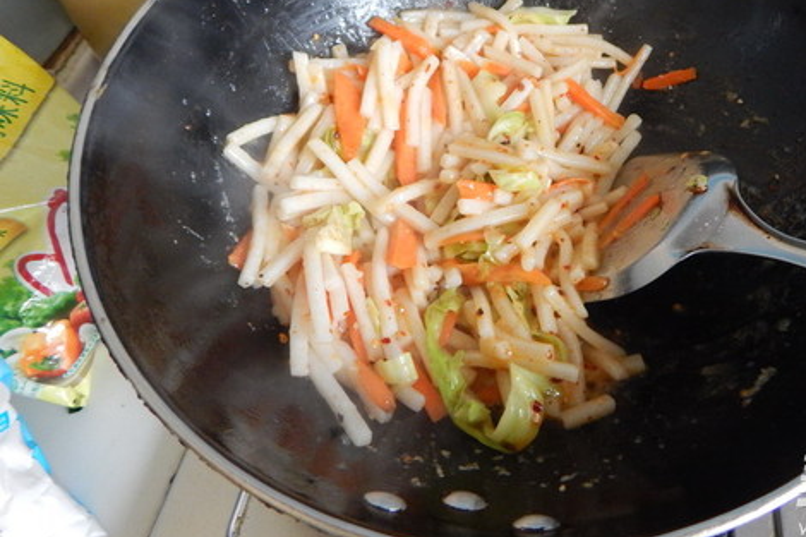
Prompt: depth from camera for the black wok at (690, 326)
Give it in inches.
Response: 15.7 inches

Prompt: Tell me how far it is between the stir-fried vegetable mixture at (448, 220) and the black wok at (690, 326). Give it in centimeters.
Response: 11.4 centimeters

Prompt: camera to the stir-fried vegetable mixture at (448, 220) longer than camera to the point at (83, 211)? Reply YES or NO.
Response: YES

